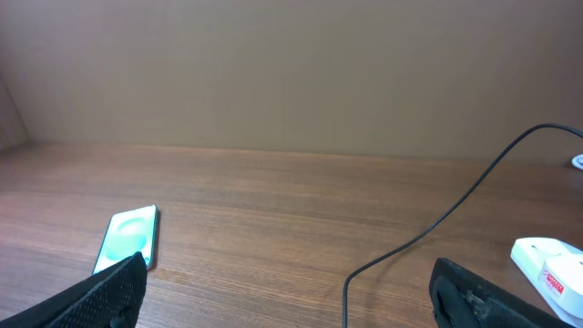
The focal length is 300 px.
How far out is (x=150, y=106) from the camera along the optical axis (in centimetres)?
71.6

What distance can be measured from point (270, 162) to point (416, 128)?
0.30 m

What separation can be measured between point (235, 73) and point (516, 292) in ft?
1.86

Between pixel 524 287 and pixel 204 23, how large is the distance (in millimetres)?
646

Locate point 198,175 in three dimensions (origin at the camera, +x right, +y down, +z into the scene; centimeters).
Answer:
(-18.0, 2.4, 58.6)

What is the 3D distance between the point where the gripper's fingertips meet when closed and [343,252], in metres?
0.29

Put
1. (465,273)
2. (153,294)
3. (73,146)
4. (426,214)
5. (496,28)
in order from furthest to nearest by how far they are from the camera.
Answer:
(73,146), (496,28), (426,214), (153,294), (465,273)

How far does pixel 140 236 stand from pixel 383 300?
1.051 feet

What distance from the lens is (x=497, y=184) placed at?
18.73 inches

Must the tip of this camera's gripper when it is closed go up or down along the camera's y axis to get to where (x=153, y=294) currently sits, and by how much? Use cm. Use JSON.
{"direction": "down", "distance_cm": 11.0}

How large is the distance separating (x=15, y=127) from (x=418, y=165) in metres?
1.09

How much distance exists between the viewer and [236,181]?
0.55m

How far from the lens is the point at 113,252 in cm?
37.9

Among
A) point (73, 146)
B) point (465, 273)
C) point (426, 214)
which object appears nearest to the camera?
point (465, 273)

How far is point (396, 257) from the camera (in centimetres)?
34.9

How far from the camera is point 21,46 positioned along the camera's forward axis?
2.444 ft

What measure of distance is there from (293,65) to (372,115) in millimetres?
182

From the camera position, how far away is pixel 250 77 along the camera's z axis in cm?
61.4

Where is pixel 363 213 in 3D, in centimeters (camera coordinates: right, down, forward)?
(10.9, 7.4, 43.3)

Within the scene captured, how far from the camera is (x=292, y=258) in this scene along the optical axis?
361 millimetres

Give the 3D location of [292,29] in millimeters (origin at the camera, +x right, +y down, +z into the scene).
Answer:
(8, -249, 549)

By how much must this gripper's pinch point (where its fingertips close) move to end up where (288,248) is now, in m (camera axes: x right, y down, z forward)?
(0.000, 0.073, 0.282)

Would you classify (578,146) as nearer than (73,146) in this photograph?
Yes

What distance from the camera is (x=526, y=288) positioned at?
0.974ft

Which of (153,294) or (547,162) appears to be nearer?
(153,294)

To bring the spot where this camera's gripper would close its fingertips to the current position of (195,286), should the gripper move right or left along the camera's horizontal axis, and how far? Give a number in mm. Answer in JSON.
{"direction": "left", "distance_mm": 104}

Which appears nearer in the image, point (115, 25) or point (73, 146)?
point (115, 25)
